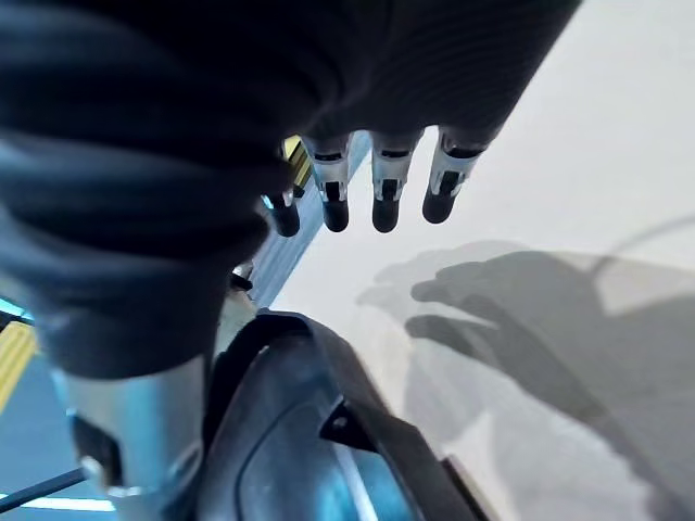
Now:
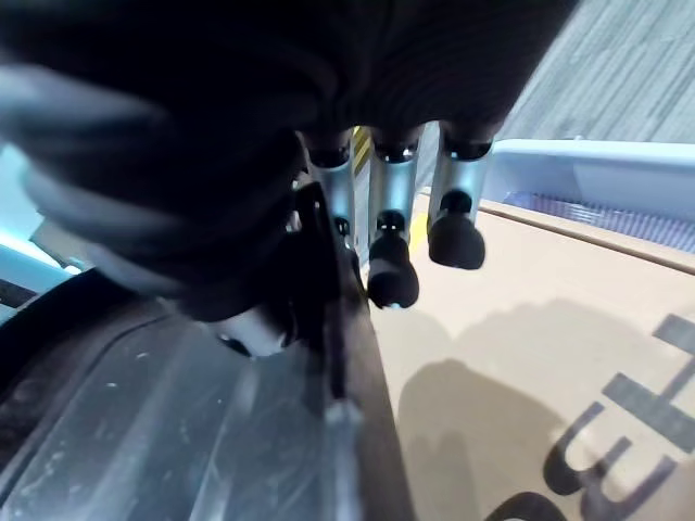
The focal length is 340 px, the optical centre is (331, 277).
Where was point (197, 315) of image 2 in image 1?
on the gripper
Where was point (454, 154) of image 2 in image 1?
on the gripper
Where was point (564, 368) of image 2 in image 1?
out of view
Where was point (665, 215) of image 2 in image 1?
out of view
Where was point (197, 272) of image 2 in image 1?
on the gripper
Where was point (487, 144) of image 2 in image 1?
on the gripper
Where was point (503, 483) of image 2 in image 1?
out of view
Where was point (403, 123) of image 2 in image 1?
on the gripper
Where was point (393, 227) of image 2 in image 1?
moved
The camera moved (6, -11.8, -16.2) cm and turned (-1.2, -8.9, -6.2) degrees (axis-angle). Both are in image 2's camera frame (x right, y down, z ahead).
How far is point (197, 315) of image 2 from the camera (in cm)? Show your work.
In image 1: it moves with the camera, so can't triangulate
Depth ≈ 7.8 cm
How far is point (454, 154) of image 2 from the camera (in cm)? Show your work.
In image 1: it moves with the camera, so can't triangulate
Depth ≈ 10.6 cm
